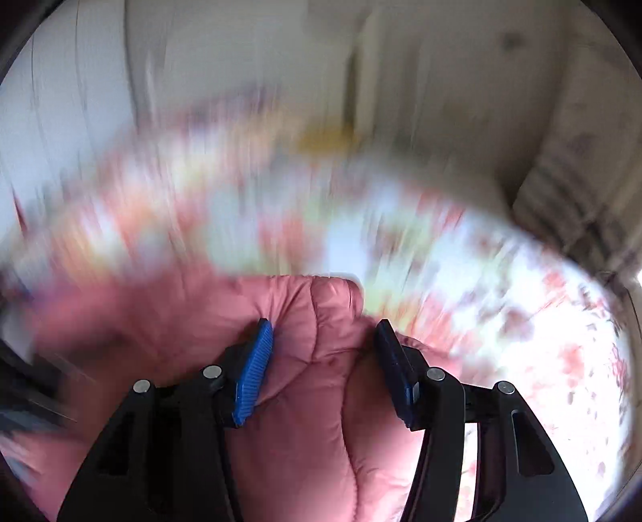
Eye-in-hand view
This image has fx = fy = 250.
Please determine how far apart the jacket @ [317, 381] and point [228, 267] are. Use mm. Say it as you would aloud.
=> One hundred seventy-two millimetres.
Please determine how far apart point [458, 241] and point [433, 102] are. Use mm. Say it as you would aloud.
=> Seven hundred sixty-seven millimetres.
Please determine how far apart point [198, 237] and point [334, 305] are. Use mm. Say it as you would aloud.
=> Two hundred ten millimetres.
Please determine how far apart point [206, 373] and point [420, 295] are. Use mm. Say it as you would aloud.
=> One hundred ninety-five millimetres.
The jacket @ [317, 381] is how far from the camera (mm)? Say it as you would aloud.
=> One hundred millimetres.
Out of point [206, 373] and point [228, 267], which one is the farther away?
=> Point [228, 267].
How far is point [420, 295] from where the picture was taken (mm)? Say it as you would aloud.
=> Two hundred seventeen millimetres.
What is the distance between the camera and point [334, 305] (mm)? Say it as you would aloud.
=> One hundred thirty-one millimetres.
